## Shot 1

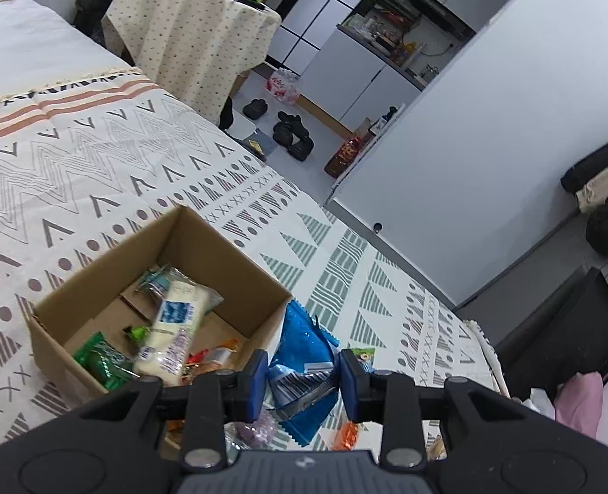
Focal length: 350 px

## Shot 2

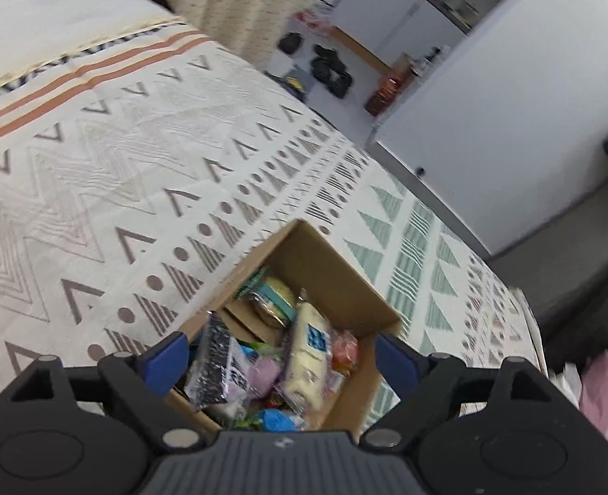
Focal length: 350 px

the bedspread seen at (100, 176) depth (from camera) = 336 mm
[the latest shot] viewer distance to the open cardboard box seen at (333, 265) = 336 mm
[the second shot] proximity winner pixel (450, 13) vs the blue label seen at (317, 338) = the blue label seen at (317, 338)
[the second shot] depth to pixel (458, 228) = 1675 mm
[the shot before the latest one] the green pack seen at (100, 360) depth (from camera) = 234 mm
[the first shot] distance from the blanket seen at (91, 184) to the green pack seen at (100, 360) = 275 mm
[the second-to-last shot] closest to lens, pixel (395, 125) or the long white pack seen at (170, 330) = the long white pack seen at (170, 330)
